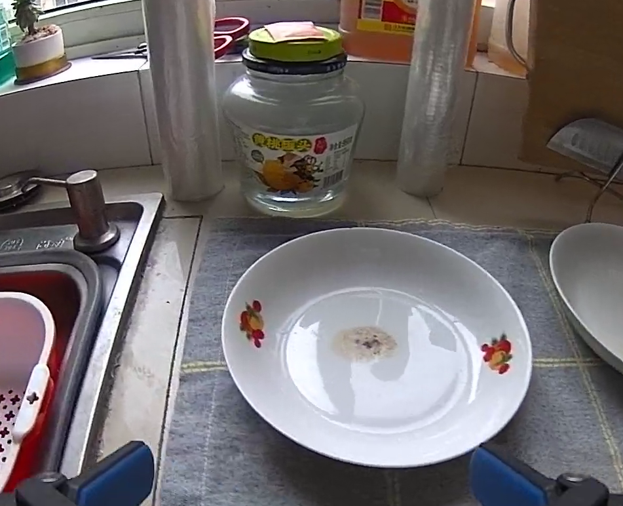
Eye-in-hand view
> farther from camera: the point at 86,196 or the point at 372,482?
the point at 86,196
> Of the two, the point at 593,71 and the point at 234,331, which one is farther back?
the point at 593,71
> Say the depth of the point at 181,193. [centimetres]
42 centimeters
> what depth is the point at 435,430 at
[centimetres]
23 centimeters
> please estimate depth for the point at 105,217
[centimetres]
38 centimeters
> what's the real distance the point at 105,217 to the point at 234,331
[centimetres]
19 centimeters
